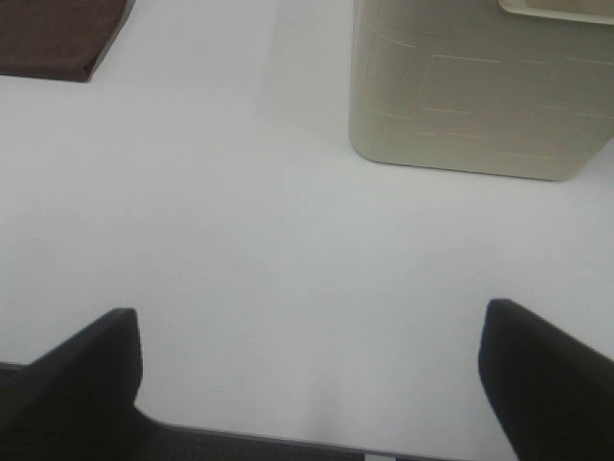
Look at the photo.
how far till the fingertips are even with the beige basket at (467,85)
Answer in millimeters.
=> 242 mm.
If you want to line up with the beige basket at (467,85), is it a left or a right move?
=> Right.
